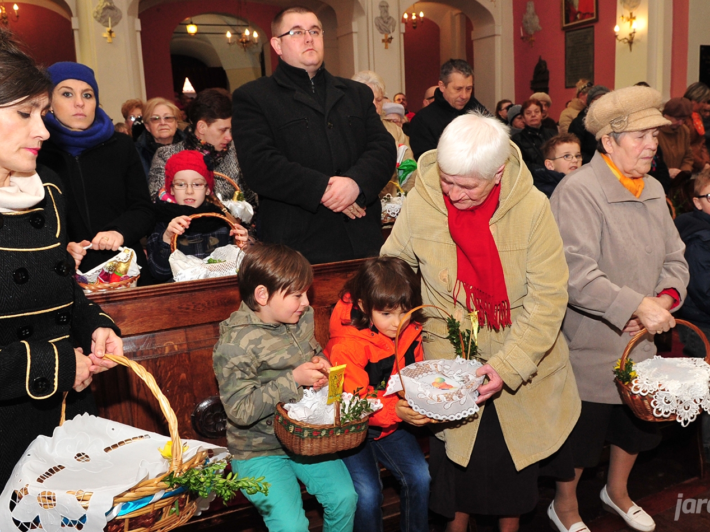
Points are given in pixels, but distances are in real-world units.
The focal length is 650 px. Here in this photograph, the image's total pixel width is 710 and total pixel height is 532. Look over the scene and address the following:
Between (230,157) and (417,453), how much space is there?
229 cm

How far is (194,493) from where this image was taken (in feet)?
5.34

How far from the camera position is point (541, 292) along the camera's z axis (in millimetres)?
2183

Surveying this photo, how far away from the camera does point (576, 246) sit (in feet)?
8.27

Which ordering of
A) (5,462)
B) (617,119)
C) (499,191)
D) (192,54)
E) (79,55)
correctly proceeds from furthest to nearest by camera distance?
(192,54)
(79,55)
(617,119)
(499,191)
(5,462)

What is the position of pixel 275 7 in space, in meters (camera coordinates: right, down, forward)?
(-1.78, -5.85, 14.77)

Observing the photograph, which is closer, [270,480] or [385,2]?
[270,480]

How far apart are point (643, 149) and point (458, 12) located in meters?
14.5

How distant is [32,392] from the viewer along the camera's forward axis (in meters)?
1.62

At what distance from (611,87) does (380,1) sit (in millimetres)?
4235

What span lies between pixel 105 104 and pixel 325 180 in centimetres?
809

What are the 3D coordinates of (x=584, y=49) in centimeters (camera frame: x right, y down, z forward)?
(417, -393, 1158)

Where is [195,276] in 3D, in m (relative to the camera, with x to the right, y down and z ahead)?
(-0.65, 0.04, 2.68)

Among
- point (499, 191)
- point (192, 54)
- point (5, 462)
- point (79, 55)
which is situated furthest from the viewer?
point (192, 54)

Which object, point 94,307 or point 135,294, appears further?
point 135,294

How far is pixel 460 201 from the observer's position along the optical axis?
2.16 m

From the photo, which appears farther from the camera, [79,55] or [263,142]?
[79,55]

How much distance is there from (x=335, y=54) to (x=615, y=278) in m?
10.6

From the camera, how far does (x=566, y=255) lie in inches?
99.9

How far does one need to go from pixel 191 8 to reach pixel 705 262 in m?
13.2

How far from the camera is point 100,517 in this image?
4.80 ft

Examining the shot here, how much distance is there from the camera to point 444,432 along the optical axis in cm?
238

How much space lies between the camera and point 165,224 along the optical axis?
311 centimetres
